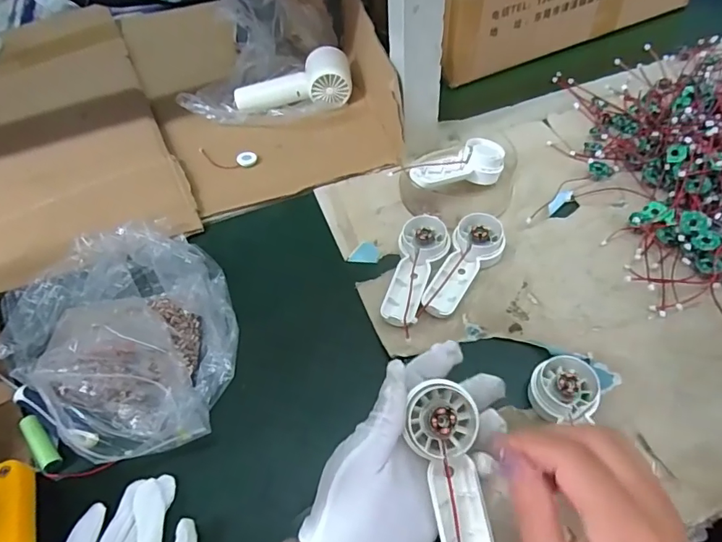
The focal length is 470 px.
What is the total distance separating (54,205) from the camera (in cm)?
52.8

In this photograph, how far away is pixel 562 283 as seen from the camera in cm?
42.6

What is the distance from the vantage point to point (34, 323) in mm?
418

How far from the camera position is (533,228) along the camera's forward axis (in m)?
0.46

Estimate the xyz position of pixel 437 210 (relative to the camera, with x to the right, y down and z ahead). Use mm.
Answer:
(78, -62, 485)

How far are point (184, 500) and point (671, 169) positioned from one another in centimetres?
52.9

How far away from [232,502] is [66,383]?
6.05 inches

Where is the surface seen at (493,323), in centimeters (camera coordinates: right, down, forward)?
(11.4, 4.5, 40.7)

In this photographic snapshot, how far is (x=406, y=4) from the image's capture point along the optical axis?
16.11 inches

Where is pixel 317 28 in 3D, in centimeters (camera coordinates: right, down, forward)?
(-6.3, -35.0, 68.5)

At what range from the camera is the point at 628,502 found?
20.9 cm

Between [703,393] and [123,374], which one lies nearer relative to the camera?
[703,393]

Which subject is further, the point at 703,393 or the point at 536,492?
the point at 703,393

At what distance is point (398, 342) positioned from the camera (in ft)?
1.30

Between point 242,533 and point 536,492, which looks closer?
point 536,492

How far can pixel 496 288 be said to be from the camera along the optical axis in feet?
1.40

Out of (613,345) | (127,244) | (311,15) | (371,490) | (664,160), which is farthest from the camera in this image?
(311,15)

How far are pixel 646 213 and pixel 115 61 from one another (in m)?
0.75

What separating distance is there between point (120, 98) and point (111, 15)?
23.9cm

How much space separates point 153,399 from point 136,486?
0.07 m

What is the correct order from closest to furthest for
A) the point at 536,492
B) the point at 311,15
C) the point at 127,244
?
the point at 536,492
the point at 127,244
the point at 311,15

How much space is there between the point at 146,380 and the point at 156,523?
0.12 metres

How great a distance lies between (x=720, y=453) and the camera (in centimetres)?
33.1
